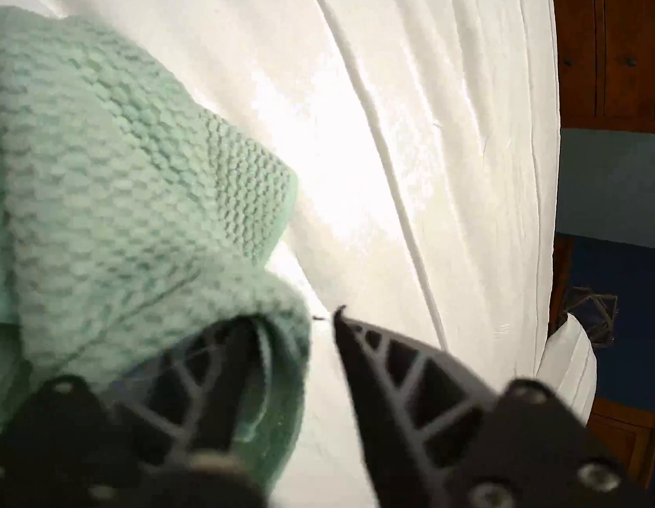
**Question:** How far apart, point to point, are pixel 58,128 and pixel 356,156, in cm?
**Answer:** 15.9 cm.

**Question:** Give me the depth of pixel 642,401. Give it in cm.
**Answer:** 159.5 cm.

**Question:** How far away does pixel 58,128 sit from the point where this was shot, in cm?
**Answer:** 8.4 cm.

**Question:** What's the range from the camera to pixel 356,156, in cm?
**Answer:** 21.6 cm.

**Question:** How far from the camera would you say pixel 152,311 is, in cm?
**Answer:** 9.4 cm.

